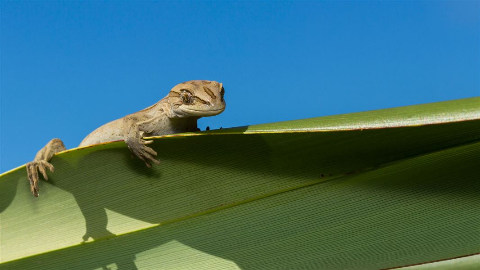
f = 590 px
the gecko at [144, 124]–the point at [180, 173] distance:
5.0 cm.
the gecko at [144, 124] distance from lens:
17.6 cm.
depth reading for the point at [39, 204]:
14.0 cm.
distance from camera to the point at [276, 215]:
12.8 cm.
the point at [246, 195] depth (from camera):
12.7 cm.
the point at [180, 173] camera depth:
13.0 cm.
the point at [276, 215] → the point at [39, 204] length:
5.6 cm.
